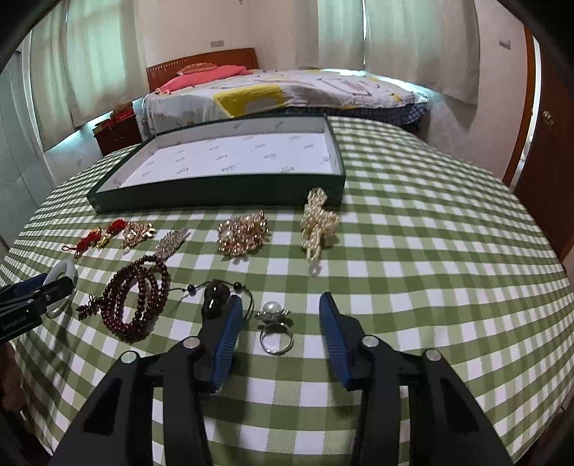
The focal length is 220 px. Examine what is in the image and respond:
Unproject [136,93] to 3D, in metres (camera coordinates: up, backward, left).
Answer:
(1.623, -1.514, 1.509)

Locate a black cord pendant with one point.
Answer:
(214, 299)

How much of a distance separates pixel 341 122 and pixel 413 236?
40.4 centimetres

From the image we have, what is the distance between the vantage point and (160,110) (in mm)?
1026

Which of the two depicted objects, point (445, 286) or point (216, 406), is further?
point (445, 286)

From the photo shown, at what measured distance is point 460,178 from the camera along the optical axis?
0.829 ft

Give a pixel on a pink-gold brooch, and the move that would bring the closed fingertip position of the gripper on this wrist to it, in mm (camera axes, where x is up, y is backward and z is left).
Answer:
(242, 233), offset (47, -40, 29)

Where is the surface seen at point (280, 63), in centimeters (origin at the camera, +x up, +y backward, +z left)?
(213.0, -190.4, -0.8)

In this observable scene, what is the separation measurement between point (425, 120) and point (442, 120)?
0.451ft

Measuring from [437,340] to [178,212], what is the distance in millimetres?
255

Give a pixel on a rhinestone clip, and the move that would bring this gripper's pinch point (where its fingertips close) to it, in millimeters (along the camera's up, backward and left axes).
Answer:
(172,242), offset (40, -50, 96)

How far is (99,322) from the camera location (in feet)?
0.417

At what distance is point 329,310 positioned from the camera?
102mm

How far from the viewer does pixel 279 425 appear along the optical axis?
0.086m

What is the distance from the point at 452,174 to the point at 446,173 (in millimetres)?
18

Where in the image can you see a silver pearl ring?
[275,332]

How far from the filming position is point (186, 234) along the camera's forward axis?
0.188 metres

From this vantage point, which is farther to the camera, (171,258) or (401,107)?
(401,107)

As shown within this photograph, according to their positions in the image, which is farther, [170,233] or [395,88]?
[395,88]

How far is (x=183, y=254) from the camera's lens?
0.569 feet

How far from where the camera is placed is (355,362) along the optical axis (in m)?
0.069
